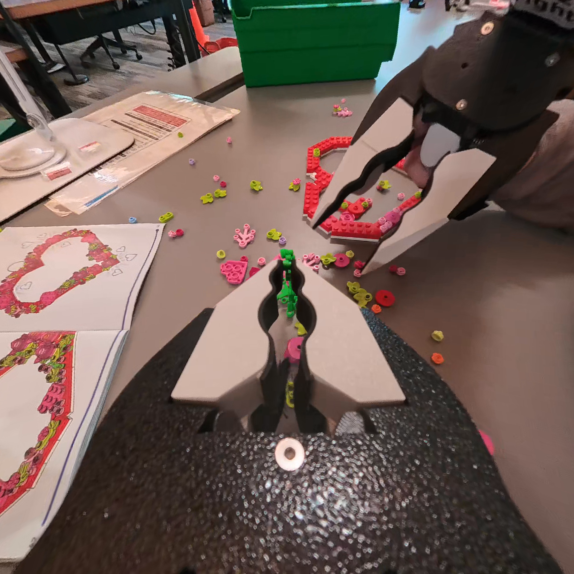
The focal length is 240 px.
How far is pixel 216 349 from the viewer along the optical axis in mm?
78

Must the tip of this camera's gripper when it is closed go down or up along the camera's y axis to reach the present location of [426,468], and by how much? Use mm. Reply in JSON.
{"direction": "down", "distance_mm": 51}

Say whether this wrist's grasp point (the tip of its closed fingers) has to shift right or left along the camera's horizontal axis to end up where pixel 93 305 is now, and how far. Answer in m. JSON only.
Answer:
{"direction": "left", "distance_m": 0.163}

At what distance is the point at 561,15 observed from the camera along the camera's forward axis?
11.8 centimetres

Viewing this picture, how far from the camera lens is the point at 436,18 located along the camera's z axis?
0.873 metres

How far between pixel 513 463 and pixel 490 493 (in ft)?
0.496

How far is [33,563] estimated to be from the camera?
4.0 cm

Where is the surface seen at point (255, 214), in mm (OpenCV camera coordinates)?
(-35, -81, 269)

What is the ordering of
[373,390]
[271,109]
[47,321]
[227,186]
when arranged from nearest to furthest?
[373,390] → [47,321] → [227,186] → [271,109]

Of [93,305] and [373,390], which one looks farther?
[93,305]

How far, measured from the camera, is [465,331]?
19.1 centimetres

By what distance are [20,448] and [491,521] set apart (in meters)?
0.233

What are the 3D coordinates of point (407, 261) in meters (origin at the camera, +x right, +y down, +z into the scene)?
(0.115, -0.025, 0.231)

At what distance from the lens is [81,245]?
9.57 inches

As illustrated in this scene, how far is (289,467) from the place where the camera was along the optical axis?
0.050 metres

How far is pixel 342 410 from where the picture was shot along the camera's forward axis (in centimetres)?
6.6

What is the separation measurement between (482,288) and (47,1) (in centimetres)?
183.7

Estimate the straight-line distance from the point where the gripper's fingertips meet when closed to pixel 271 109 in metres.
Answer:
0.393

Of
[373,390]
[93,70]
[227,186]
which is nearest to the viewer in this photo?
[373,390]

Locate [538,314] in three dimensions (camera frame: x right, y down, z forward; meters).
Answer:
(0.207, 0.023, 0.199)

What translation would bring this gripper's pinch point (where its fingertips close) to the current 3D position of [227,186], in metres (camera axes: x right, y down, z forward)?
(-0.075, -0.110, 0.146)

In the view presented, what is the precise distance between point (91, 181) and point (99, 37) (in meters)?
4.320

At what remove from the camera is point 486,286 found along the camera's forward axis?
21.4 cm

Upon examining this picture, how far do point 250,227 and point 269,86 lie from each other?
1.295 feet

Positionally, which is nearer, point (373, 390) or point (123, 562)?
point (123, 562)

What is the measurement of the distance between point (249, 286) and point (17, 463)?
18.2 centimetres

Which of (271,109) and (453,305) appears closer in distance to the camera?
(453,305)
